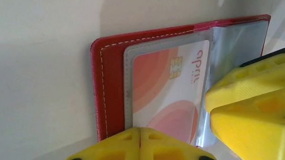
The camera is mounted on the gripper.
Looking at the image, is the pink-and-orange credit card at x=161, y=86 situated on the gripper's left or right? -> Right
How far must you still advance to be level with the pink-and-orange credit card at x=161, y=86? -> 0.5in
